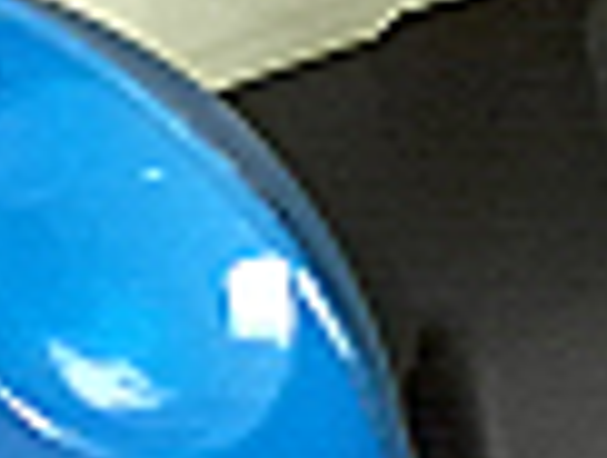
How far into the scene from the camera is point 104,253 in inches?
7.45

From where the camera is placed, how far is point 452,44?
0.505 metres

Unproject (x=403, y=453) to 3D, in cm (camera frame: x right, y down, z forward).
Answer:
(1.5, 3.4, 13.7)

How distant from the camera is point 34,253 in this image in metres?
0.194

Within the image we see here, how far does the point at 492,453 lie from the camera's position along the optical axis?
1.514 ft

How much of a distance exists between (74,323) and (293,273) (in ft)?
0.292

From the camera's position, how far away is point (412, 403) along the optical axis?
482mm

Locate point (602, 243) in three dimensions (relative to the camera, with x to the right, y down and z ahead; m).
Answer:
(0.147, 0.007, 0.455)

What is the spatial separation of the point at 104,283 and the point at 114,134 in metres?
0.033

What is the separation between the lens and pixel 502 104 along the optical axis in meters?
0.487

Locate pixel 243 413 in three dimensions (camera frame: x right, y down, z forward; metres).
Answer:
(-0.012, 0.038, 0.186)

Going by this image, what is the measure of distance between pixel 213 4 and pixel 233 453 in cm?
79.5

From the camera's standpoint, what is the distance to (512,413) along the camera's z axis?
1.513ft

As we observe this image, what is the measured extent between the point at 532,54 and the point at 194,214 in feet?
1.140

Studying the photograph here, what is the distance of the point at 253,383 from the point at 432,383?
309mm

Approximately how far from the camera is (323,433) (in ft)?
0.559

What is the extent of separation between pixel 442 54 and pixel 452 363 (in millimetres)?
171

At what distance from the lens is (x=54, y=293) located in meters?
0.196
